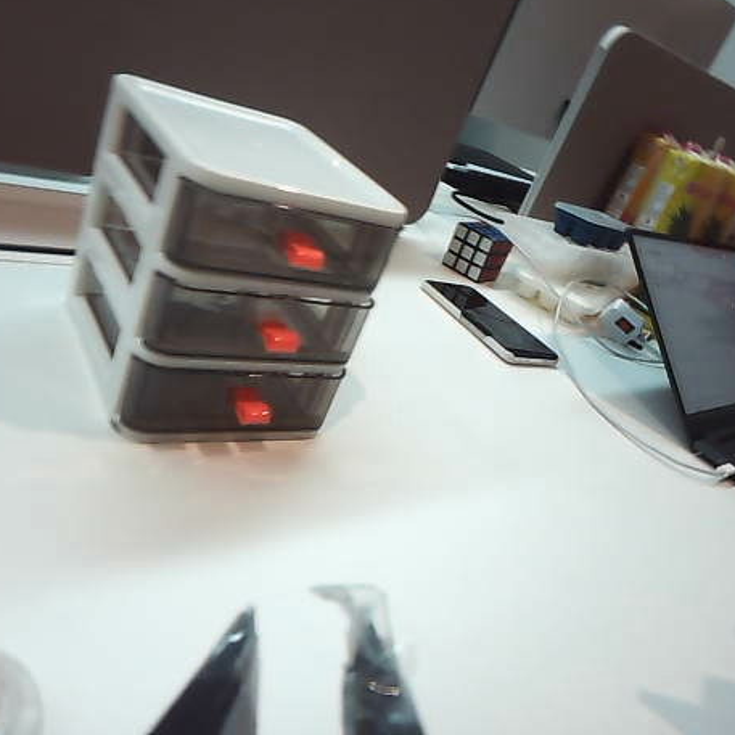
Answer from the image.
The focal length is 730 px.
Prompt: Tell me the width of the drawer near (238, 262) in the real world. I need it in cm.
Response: 3.9 cm

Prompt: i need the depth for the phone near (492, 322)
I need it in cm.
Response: 78.6 cm

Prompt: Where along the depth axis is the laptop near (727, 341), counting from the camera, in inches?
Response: 31.7 in

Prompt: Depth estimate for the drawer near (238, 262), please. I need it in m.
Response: 0.383 m

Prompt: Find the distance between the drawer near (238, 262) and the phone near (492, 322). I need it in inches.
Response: 17.6 in

